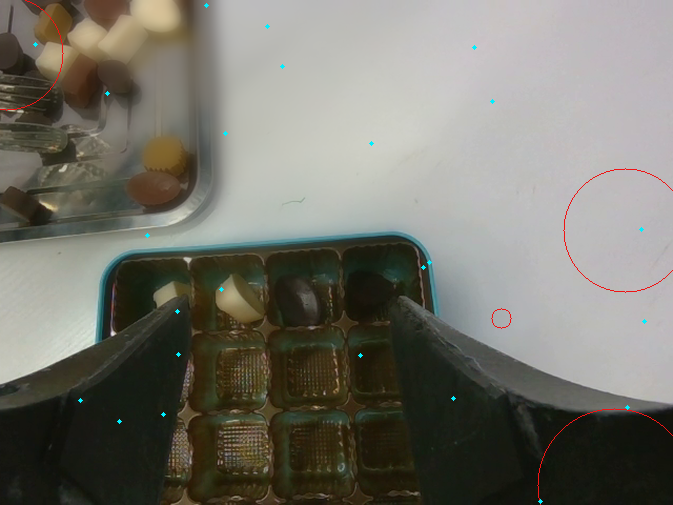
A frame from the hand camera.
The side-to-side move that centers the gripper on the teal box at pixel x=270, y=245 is 1.1 centimeters to the left.
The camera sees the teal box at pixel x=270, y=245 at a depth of 25.2 centimeters.
